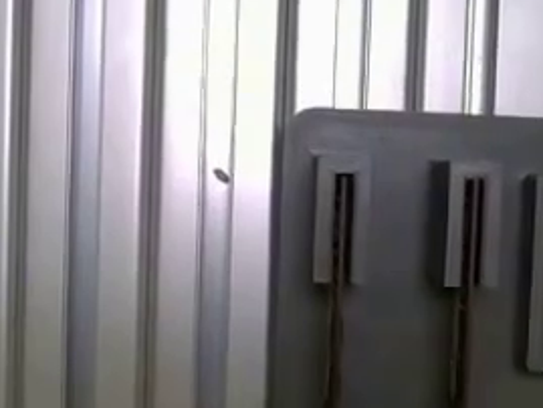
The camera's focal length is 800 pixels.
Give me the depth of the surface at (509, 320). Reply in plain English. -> The surface at (509, 320) has a depth from the camera of 24 cm.
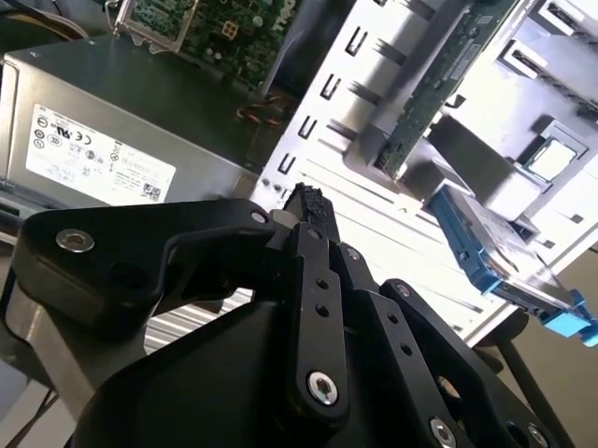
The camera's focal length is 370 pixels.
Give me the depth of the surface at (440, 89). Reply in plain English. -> The surface at (440, 89) has a depth from the camera of 27 cm.
